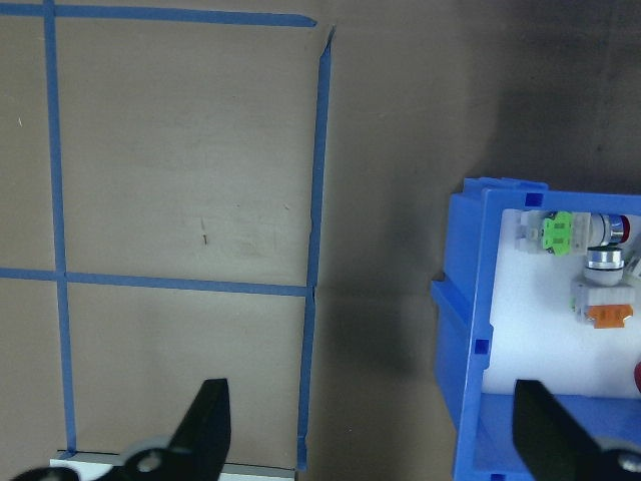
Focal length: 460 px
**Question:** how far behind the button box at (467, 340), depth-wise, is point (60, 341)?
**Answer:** 5.4in

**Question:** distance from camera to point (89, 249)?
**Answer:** 17.4in

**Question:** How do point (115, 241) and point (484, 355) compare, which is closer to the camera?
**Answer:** point (484, 355)

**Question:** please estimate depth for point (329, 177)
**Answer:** 16.6in

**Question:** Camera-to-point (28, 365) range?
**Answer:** 18.4in

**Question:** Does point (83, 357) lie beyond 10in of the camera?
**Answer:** yes

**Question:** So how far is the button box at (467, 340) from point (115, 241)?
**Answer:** 12.9in

